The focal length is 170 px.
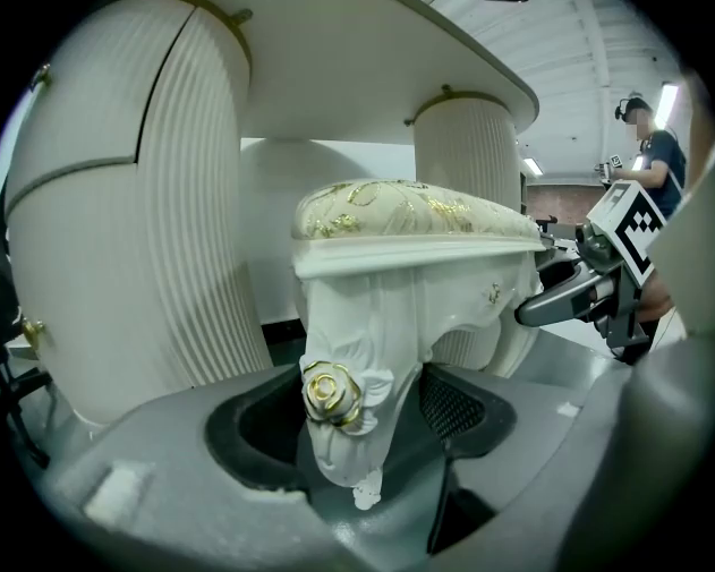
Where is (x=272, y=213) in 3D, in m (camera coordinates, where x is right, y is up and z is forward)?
(-0.296, 0.252, 0.534)

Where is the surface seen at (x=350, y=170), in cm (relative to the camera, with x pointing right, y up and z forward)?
(-2.7, 43.8, 57.5)

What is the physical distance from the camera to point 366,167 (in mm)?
585

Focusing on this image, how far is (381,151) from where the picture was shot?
21.74 inches

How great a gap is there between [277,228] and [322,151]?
1.046ft

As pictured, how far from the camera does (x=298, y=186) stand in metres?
0.533

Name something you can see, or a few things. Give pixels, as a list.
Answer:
- white table [371, 66]

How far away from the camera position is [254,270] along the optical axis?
0.576 m

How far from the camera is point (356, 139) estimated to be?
0.477 metres

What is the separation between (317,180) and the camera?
55.1cm

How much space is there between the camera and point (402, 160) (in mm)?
594

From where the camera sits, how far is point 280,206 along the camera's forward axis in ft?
1.756
